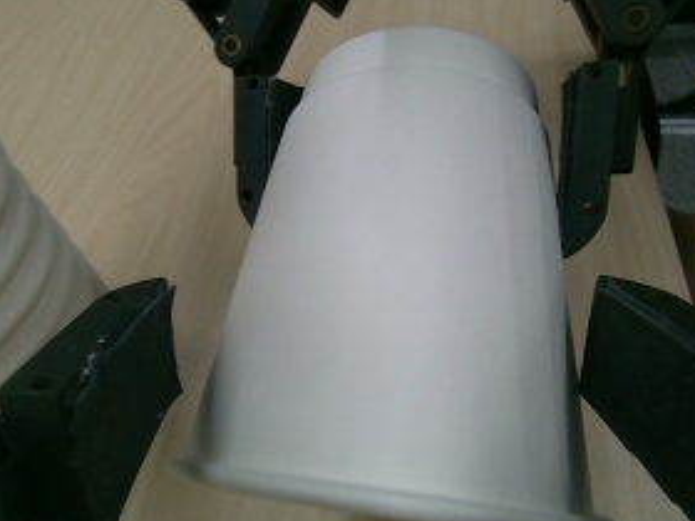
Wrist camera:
The spot at pixel [174, 115] farther than the spot at pixel [289, 445] by in cm?
25.5
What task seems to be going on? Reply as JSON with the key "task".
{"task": "grasping an upside-down silver-grey cup or similar container"}
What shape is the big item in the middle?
It is a rounded, tapered cylinder that looks wider toward the bottom of the photo.
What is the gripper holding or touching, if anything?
Its dark fingers are around a smooth silver-grey cup-like container and seem to be gripping it.
